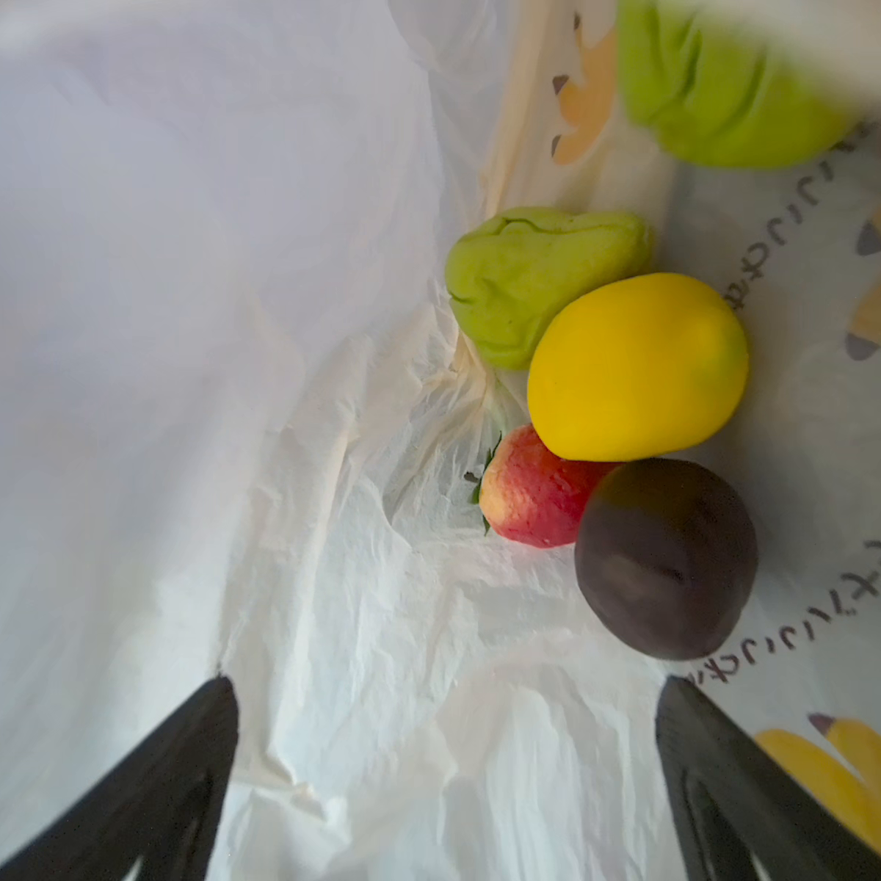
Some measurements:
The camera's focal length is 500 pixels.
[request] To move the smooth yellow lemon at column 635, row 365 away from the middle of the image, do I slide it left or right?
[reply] right
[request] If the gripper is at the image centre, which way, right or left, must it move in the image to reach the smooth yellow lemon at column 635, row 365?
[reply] right
